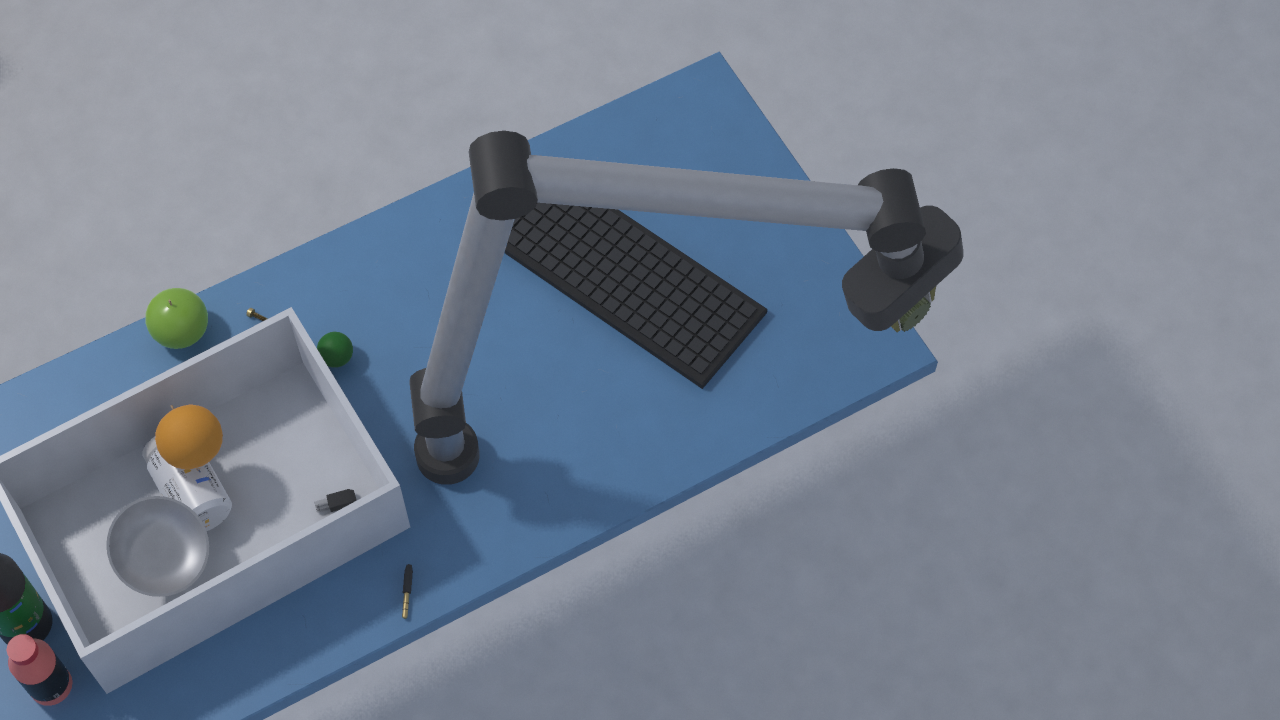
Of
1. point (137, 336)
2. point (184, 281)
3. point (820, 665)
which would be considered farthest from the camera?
point (184, 281)

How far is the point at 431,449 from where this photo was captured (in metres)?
2.327

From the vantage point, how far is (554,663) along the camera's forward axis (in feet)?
10.106

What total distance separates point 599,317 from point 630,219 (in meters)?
0.137

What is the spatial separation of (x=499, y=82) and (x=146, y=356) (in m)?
1.265

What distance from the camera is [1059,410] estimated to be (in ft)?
10.747

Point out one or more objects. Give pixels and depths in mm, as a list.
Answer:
- plug (407,589): 2299 mm
- gear (915,314): 2225 mm

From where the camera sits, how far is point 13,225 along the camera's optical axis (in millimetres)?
3427

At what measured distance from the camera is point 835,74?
11.720 feet

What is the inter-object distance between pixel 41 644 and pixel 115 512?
0.217m

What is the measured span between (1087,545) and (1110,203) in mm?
628

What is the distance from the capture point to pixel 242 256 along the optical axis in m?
3.401

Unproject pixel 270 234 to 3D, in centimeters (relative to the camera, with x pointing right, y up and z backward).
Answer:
(-61.8, 21.0, -342.1)

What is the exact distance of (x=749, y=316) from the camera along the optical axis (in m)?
2.451

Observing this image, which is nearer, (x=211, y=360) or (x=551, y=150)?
(x=211, y=360)

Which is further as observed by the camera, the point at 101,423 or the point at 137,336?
the point at 137,336

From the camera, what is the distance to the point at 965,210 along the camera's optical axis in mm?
3446

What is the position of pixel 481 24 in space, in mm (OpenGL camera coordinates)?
(-280, 593, -3619)
